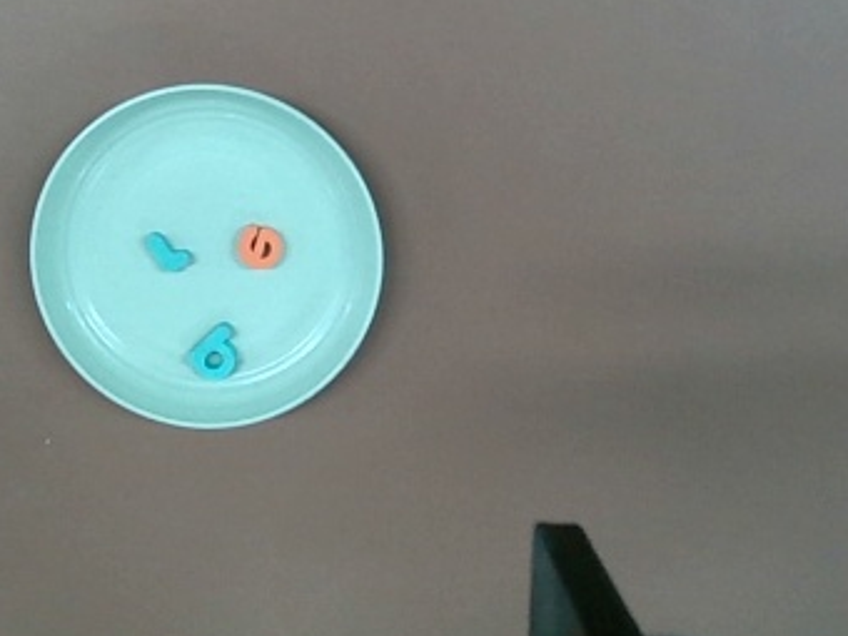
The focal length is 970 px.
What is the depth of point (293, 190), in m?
0.56
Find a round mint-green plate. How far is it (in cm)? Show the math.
Pixel: (190, 165)
Opposite edges: (31, 256), (382, 256)
Size in the image = 382 - 31 = 351 px
Physical size ~ 19.8 cm
Distance = focal length * physical size / size in the image = 970 * 19.8 / 351 = 54.7 cm
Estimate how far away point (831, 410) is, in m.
0.58
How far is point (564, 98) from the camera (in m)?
0.55
